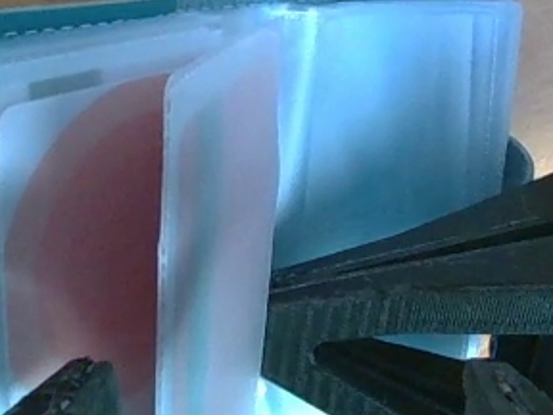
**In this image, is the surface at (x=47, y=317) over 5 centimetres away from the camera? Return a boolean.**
True

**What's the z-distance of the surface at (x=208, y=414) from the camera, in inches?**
4.9 inches

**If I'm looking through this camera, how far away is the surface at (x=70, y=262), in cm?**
10.7 centimetres

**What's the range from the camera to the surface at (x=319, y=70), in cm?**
14.3 centimetres

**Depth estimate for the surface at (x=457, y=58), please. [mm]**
163 millimetres

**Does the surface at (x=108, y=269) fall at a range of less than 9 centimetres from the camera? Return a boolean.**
False

